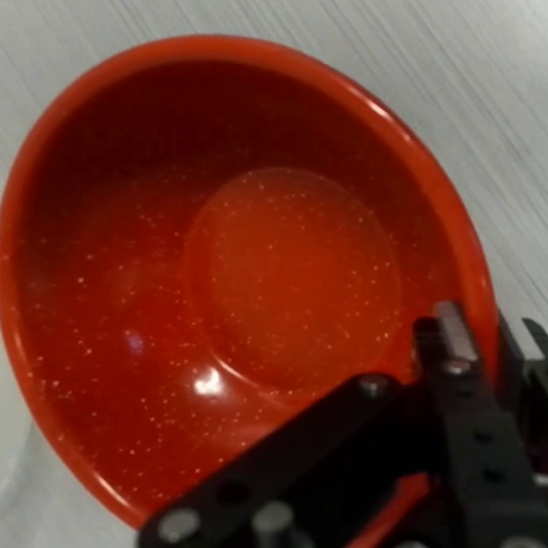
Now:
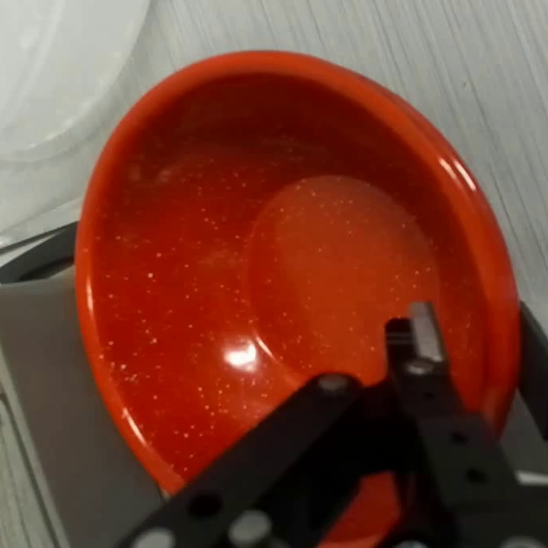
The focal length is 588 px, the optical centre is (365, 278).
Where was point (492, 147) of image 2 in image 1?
hidden
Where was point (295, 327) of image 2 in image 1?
moved
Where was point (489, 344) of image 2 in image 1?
moved
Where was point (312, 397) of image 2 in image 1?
on the gripper
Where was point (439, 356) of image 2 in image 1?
on the gripper
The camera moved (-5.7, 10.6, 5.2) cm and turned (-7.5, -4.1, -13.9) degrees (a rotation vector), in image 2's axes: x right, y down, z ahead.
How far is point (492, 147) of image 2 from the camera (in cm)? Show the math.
In image 1: hidden, so can't triangulate
Depth ≈ 20.6 cm
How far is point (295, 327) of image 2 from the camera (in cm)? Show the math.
In image 1: it moved, so can't triangulate
Depth ≈ 24.9 cm
